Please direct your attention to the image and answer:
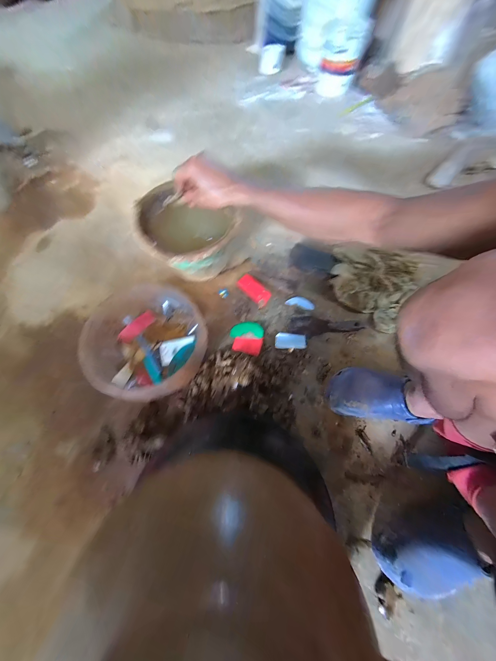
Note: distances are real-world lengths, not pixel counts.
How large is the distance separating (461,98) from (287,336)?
1194mm

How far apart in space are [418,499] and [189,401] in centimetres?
49.3

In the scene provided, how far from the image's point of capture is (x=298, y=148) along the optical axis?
0.962 m

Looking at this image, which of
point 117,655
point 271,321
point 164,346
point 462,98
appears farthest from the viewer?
point 462,98

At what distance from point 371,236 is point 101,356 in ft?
1.906

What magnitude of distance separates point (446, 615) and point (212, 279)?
851 mm

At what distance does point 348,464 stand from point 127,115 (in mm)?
1590

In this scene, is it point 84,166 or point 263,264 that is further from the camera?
point 84,166

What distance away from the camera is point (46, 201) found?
76.1 centimetres

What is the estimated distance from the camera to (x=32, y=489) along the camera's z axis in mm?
418

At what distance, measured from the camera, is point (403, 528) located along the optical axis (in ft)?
1.332

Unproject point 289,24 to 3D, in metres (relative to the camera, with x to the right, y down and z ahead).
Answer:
(0.209, -1.522, 1.093)

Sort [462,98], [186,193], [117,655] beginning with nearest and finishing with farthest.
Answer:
[117,655]
[186,193]
[462,98]

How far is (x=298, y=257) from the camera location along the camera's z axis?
0.639 m

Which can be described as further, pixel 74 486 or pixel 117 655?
pixel 74 486

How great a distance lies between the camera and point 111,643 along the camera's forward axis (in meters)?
0.110

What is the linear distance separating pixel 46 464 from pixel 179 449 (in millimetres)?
303

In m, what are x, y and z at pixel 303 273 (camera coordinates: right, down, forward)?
(0.163, -0.168, 0.644)

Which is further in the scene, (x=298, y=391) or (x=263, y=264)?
(x=263, y=264)

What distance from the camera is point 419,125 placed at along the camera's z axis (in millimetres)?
857

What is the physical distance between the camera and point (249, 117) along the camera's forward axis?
3.081 ft

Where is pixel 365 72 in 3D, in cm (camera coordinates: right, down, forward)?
(50.8, -111.2, 94.7)

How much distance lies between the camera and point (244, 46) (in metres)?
1.404
